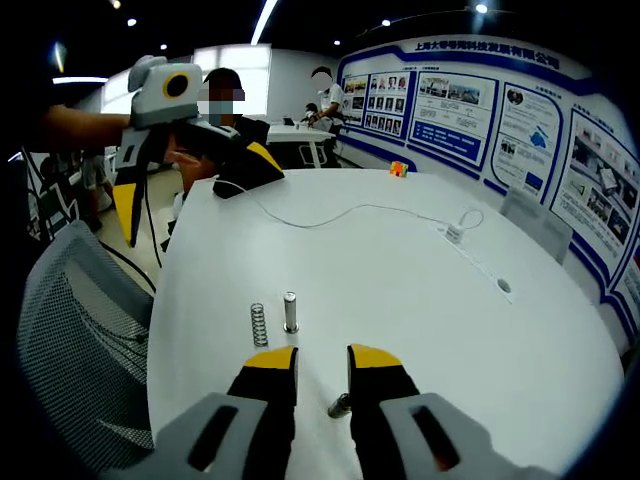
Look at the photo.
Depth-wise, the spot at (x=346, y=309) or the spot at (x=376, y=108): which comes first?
The spot at (x=346, y=309)
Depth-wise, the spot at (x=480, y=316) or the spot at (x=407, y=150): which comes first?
The spot at (x=480, y=316)
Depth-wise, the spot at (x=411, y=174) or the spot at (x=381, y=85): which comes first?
The spot at (x=411, y=174)
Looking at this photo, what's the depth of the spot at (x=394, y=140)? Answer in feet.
~8.9 feet
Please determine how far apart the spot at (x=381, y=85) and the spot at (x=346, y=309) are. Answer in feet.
~11.9 feet
